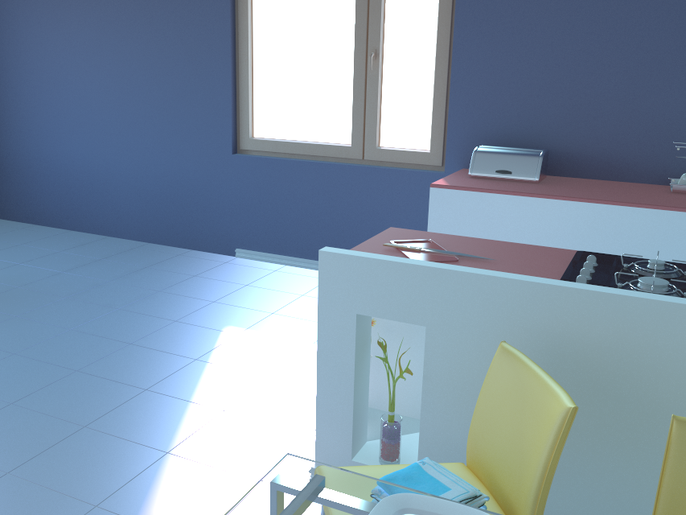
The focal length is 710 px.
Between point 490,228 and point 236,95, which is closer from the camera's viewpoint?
point 490,228

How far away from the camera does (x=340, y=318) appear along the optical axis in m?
2.15

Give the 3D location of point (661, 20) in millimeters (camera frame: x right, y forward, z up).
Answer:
(1561, 3557, 1162)

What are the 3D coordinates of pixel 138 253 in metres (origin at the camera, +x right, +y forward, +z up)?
(-1.44, 4.97, 0.03)

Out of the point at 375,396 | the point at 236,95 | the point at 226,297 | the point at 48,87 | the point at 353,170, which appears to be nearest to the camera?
the point at 375,396

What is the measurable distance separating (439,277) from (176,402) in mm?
1389

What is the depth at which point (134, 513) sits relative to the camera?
216cm

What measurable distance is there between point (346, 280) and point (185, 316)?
191cm

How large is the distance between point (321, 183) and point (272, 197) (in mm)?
381

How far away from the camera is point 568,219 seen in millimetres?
3375

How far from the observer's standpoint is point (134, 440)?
257cm

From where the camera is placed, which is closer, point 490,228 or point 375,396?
point 375,396

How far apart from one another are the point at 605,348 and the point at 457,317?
0.39m

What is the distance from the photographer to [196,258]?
489cm

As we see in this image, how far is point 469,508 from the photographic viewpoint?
1.24m

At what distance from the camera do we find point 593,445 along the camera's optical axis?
192 centimetres

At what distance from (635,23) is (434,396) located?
8.16 feet

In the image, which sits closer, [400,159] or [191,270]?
[400,159]

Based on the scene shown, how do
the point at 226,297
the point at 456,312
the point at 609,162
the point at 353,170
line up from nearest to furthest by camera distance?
1. the point at 456,312
2. the point at 609,162
3. the point at 226,297
4. the point at 353,170

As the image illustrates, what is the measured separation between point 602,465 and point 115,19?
4.36 metres

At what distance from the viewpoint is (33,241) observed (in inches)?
206

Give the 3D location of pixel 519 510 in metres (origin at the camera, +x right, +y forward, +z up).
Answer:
(0.37, 1.53, -0.54)

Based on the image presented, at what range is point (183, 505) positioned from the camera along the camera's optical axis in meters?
2.21
